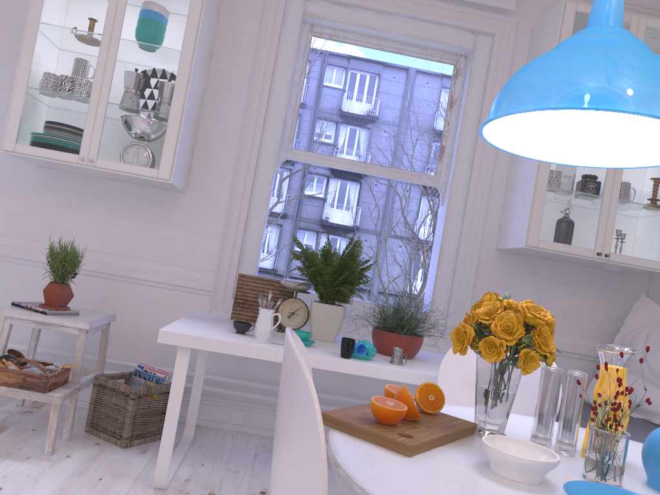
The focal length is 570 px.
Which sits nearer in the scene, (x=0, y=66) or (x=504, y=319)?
(x=504, y=319)

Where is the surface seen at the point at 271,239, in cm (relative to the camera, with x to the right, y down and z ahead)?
(-68, -9, 654)

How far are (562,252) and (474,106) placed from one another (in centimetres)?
101

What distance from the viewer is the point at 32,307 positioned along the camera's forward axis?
2.59m

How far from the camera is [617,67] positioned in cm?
131

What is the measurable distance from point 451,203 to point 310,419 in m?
2.67

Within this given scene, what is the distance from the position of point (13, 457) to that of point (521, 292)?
265 cm

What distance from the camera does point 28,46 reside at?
2.76m

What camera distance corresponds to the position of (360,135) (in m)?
3.41

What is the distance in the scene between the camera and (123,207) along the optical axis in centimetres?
316

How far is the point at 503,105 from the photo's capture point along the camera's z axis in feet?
4.80

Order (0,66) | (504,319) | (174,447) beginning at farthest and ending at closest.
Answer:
(0,66)
(174,447)
(504,319)

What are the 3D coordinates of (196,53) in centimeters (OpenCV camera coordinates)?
(-66, -97, 285)

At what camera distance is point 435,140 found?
136 inches

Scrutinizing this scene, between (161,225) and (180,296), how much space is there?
0.40 meters

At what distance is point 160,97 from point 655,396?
9.34ft

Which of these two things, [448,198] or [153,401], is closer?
[153,401]

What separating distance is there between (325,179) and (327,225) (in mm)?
530

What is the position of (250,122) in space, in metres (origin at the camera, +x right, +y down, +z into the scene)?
(-0.45, -0.70, 3.21)

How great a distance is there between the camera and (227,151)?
321 centimetres

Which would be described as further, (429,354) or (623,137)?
(429,354)

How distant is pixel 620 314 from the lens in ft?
11.0

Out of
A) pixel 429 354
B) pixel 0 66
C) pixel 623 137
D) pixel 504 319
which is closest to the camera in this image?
pixel 504 319
